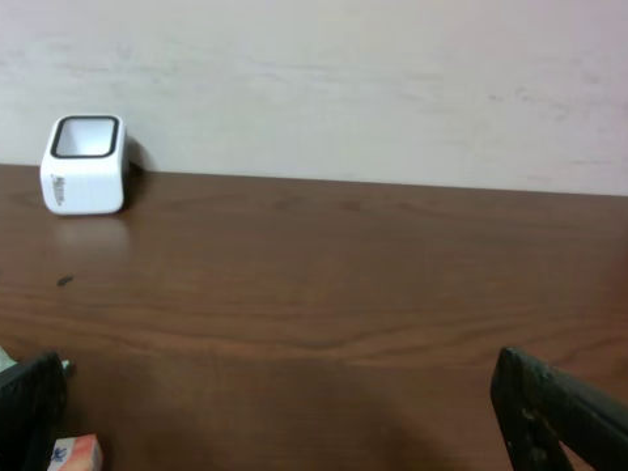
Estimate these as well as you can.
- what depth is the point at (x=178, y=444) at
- Roughly 25.4 cm.
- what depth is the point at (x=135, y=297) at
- Roughly 36.3 cm.
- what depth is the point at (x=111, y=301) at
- Roughly 35.6 cm.
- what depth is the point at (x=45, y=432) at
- Roughly 8.3 cm.
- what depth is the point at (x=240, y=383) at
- Roughly 29.8 cm.
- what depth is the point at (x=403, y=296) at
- Roughly 40.7 cm.
